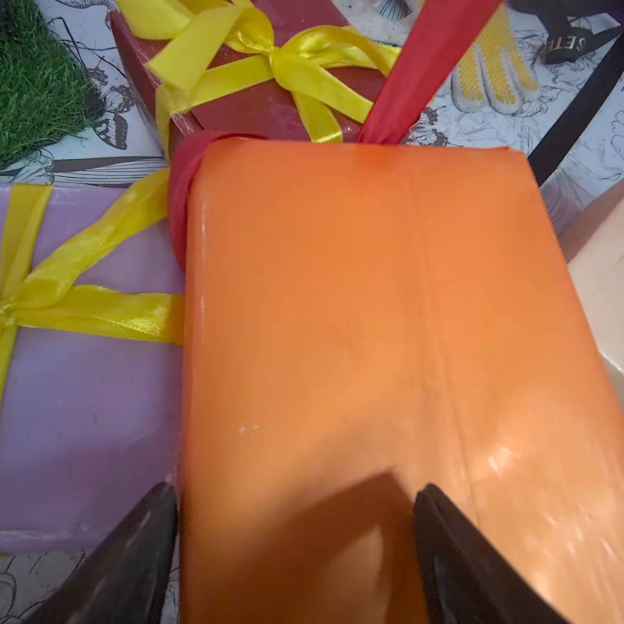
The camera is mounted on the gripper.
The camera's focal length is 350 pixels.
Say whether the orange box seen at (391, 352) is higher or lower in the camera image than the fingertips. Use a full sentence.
In the camera image, the orange box seen at (391, 352) appears higher than the fingertips.

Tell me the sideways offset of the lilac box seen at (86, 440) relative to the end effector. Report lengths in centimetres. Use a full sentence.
With respect to the gripper tips, the lateral displacement of the lilac box seen at (86, 440) is 7.1 centimetres left.

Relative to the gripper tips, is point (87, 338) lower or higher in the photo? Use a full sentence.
In the photo, point (87, 338) appears higher than the gripper tips.

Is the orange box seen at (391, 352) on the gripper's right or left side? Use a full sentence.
To bring the tool in line with the orange box seen at (391, 352), nudge it right.

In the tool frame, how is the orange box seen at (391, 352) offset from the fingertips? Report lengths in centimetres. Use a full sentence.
The gripper should go 2.8 centimetres right, 2.9 centimetres up and 2.5 centimetres forward.

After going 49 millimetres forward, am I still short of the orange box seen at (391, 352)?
No.

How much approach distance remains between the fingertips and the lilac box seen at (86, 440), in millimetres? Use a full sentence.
Along where the gripper points, the separation between its tips and the lilac box seen at (86, 440) is 24 millimetres.

